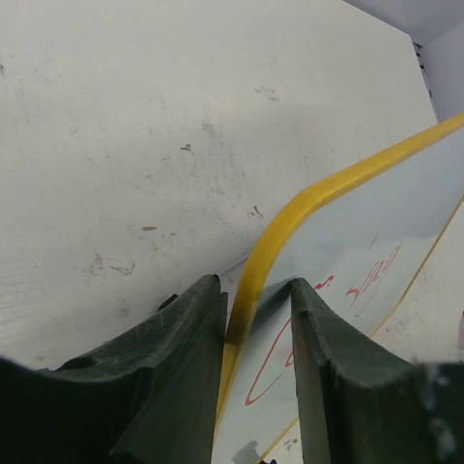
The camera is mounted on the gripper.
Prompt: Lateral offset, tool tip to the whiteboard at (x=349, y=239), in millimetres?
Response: 38 mm to the right

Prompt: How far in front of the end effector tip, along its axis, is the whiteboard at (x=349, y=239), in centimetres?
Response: 2.9 cm

